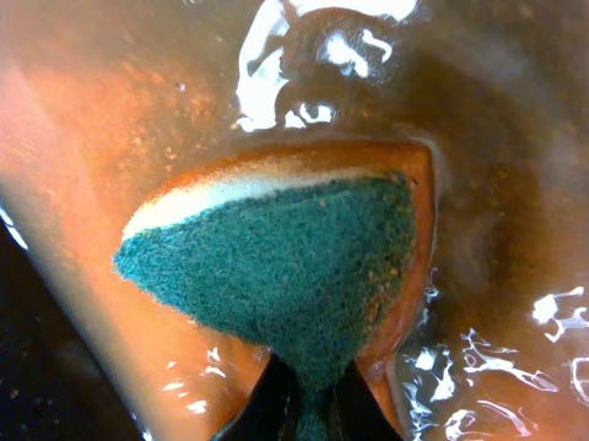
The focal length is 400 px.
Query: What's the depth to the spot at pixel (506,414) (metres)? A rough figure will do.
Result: Approx. 0.09 metres
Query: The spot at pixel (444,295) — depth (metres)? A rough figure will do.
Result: Approx. 0.08 metres
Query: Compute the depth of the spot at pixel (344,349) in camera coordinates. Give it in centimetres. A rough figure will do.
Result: Approx. 7 centimetres
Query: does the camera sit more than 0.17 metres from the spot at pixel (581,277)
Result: No
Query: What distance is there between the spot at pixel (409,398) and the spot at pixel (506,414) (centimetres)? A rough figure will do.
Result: Approx. 2 centimetres
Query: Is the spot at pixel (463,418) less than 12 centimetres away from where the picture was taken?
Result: Yes
